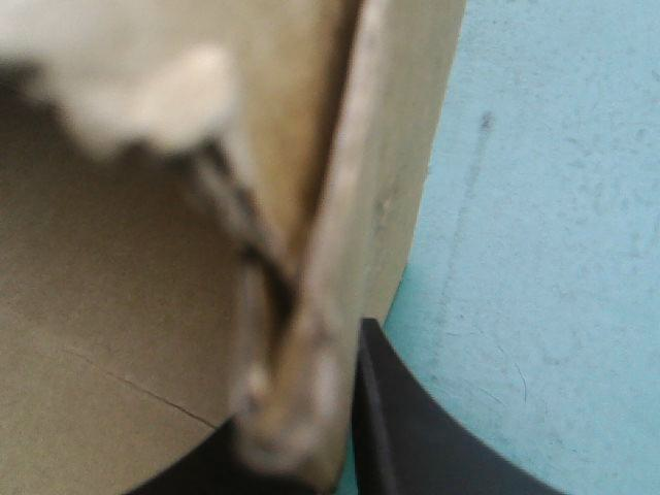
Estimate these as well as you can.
The camera sees point column 421, row 281 at a depth of 0.224 metres.
Between point column 555, row 198 and the teal-green cover located at column 537, row 206, the distance is 0.009 metres.
The distance from point column 527, row 401 to point column 471, row 150 is 0.113 metres.
The distance from the camera to point column 539, row 322 comes out to 0.213 metres.
In this image, the depth of the teal-green cover located at column 537, row 206 is roughly 0.230 metres.
